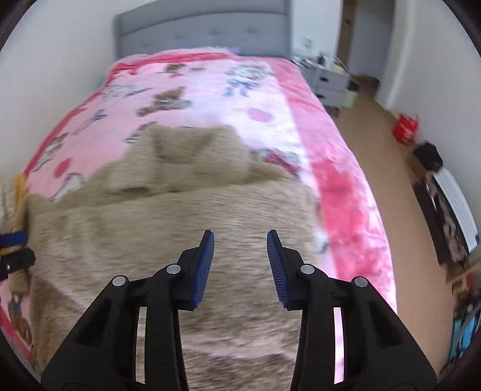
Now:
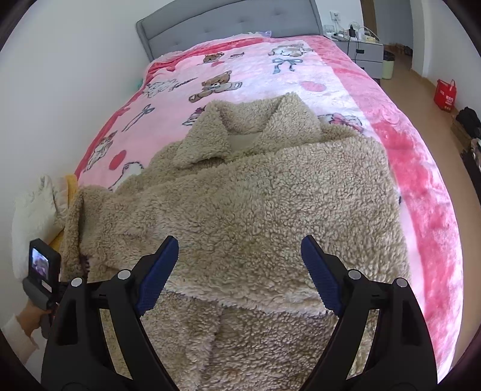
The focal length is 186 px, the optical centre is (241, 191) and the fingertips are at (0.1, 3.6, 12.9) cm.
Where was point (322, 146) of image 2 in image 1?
[240, 188]
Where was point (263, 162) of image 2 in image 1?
[179, 202]
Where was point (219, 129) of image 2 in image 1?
[149, 157]
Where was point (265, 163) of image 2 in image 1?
[181, 203]
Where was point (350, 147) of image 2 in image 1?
[271, 190]
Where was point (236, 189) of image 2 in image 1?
[150, 228]
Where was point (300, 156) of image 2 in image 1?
[216, 198]
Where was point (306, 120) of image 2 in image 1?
[234, 157]
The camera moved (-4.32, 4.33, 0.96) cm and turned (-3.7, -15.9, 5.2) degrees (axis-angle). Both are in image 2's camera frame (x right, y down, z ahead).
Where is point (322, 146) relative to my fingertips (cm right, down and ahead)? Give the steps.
Match in image 1: (240, 188)
Lens distortion: too large to triangulate
Estimated depth ≈ 23.8 cm
Right of the camera ≈ 11.3 cm
Down from the camera ≈ -6.2 cm
Offset = (right, down, depth) − fingertips = (11.3, -6.2, 23.8) − (0.1, 3.6, 12.9) = (11.2, -9.8, 10.9) cm
Is that point where the fingertips would close? no
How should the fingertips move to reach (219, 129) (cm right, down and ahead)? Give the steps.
Match in image 1: (149, 157)
Lens distortion: large, but it mostly cancels out here
Without the rotation = (149, 157) rotated by (3.7, 15.9, -5.2) degrees = (203, 154)
Parallax in y = 154 − 129 = 25 px
Pixels from centre = 154 − 191 = -37 px
Depth = (focal length × move down − pixels from centre × move ahead) / parallax = (186 × 4.33 − (-37) × 0.96) / 25 = (805.38 − (-35.52)) / 25 = 840.9 / 25 = 33.6 cm
Right of the camera ≈ -4.2 cm
Down from the camera ≈ -11.6 cm
Offset = (right, down, depth) − fingertips = (-4.2, -11.6, 33.6) − (0.1, 3.6, 12.9) = (-4.3, -15.2, 20.7) cm
Is that point where the fingertips would close? no
